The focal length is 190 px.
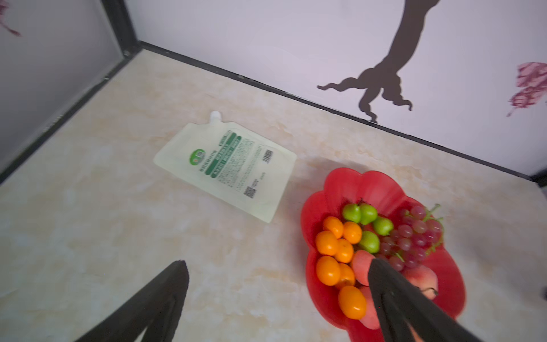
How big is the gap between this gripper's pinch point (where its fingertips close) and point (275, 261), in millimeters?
204

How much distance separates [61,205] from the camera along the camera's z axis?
0.250 meters

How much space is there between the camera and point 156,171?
302mm

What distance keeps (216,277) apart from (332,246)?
165 mm

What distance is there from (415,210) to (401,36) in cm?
32.5

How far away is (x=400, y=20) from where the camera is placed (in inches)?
14.64

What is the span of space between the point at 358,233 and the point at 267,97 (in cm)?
32.9

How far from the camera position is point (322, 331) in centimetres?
25.3

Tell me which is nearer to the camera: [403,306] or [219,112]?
[403,306]

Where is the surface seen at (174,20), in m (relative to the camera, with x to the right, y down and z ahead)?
(-0.223, -0.291, 0.416)

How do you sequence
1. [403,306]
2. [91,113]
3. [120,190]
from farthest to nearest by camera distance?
[91,113] > [120,190] > [403,306]

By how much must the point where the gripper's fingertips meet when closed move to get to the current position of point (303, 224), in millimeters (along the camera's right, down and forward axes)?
(40, 30, 177)

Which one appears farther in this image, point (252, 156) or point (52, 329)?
point (252, 156)

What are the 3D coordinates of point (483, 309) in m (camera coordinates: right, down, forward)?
(0.344, 0.228, 0.317)

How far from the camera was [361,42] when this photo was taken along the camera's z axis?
0.406 m

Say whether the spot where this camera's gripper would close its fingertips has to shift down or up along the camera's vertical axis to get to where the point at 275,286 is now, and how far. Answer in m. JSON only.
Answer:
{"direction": "down", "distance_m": 0.109}

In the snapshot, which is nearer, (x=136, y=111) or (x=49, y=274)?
(x=49, y=274)

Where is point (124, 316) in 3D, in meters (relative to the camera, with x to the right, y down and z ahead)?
(-0.048, 0.046, 0.061)

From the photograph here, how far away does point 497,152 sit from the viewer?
555 mm

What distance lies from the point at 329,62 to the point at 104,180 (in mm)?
474

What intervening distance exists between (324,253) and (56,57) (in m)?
0.538

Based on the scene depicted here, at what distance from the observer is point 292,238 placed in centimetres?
30.4

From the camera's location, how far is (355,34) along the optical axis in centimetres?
39.6

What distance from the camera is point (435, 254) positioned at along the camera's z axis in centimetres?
30.7

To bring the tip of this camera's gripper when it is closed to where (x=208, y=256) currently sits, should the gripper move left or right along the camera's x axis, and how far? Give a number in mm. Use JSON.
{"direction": "left", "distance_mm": 92}

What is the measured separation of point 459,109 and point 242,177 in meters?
0.566

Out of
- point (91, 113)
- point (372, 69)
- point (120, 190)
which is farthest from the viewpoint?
point (372, 69)
